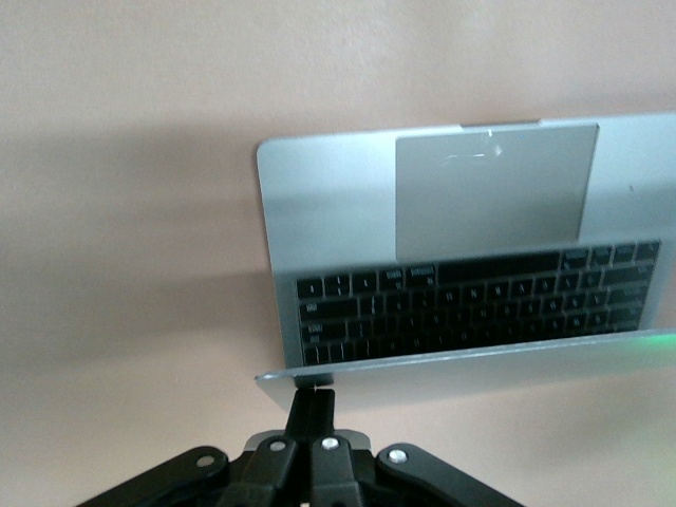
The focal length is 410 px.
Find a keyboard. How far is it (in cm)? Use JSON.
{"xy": [435, 306], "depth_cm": 30.4}
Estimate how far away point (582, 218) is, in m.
0.292
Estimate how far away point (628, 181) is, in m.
0.285
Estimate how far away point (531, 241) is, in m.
0.293
